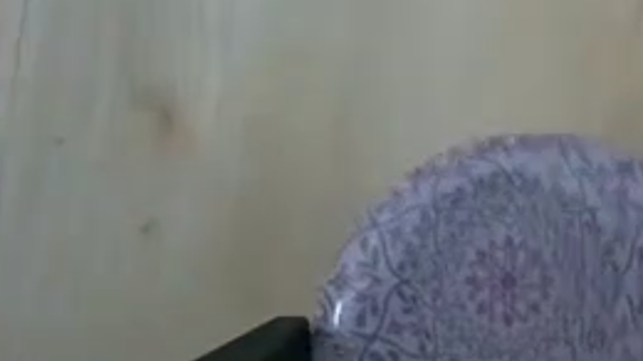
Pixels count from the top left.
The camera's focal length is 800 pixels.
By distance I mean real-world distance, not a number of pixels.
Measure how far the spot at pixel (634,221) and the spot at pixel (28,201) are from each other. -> Estimated: 109 millimeters.
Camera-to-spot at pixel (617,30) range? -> Roughly 142 millimeters from the viewpoint.
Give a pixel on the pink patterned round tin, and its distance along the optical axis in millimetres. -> (540,354), 99 millimeters
